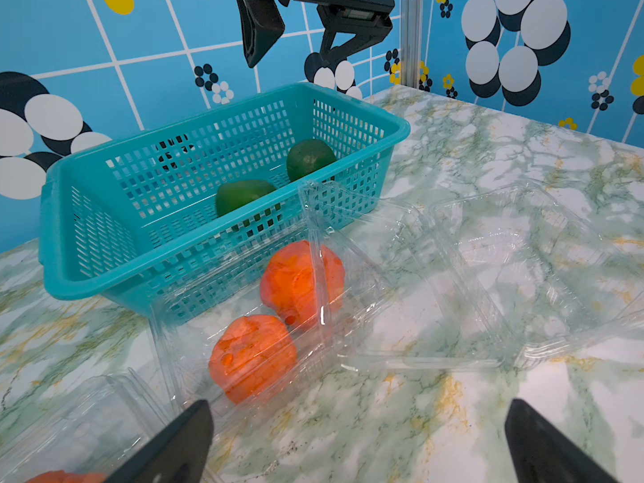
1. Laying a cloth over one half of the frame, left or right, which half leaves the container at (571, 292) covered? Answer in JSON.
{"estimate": "right"}
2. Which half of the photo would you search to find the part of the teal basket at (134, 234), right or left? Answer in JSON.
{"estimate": "left"}
